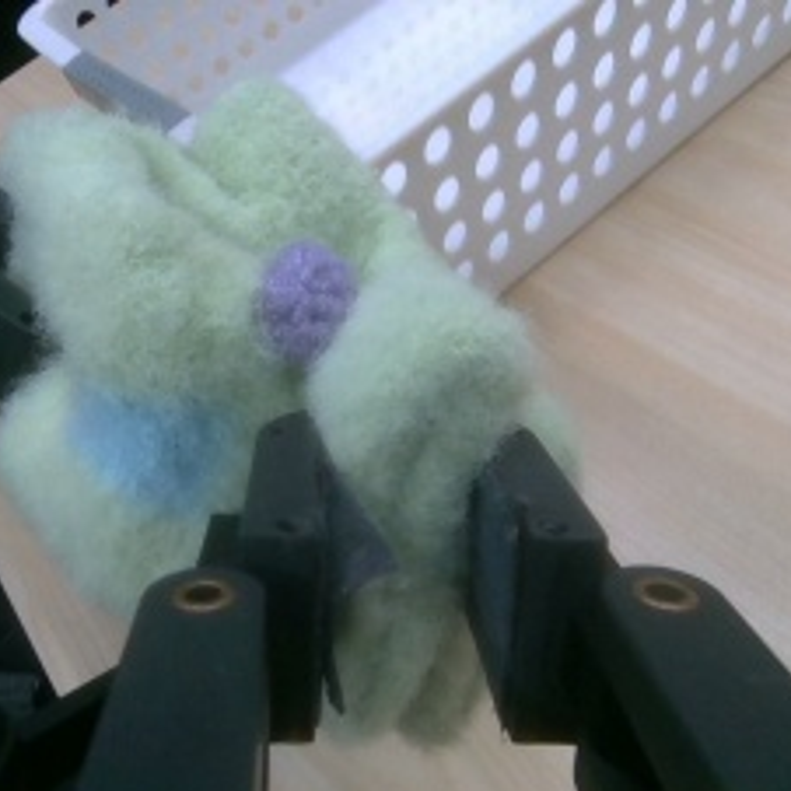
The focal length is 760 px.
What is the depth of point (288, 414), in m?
0.094
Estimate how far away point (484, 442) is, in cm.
8.7
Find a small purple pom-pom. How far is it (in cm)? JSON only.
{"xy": [306, 302], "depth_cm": 9.4}
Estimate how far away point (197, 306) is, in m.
0.092
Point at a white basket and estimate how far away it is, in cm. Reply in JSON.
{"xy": [512, 103], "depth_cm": 19.2}
